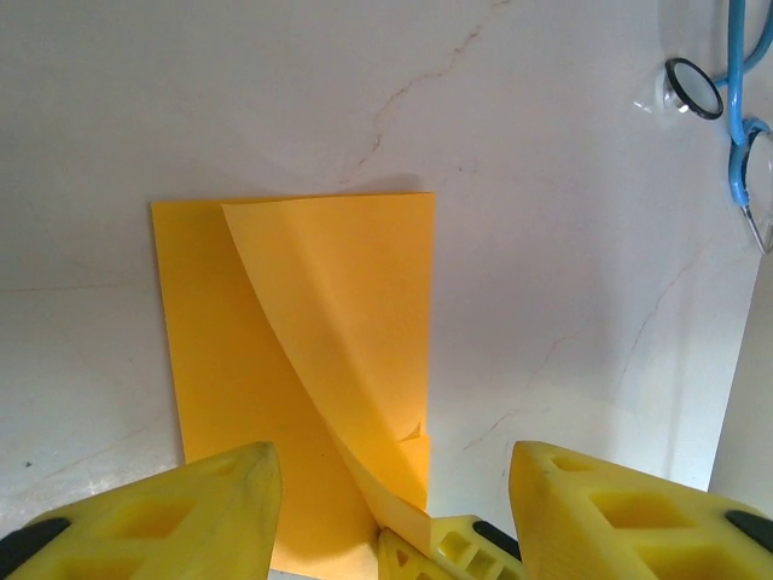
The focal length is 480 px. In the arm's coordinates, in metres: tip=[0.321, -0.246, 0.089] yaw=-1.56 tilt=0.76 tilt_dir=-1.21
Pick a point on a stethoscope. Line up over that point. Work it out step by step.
Stethoscope: pixel (734, 48)
Spot straight below the gripper: (240, 368)
Gap right in the picture ≈ 0.364 m
Gap up in the picture ≈ 0.146 m
Picture right, in the arm's axes = (cos(yaw), sin(yaw)) = (cos(-1.56), sin(-1.56)) = (0.011, -1.000)
Picture up, in the arm's axes = (-sin(yaw), cos(yaw)) = (1.000, 0.011)
Move = gap right × picture right + gap up × picture up = 0.364 × (0.011, -1.000) + 0.146 × (1.000, 0.011) = (0.150, -0.362) m
Target = tip + move = (0.321, -0.246) + (0.150, -0.362) = (0.471, -0.608) m
Length of the move = √(0.150² + (-0.362)²) = 0.392 m
Lined up before the move (within 0.02 m)? 0.392 ≥ 0.02, so no
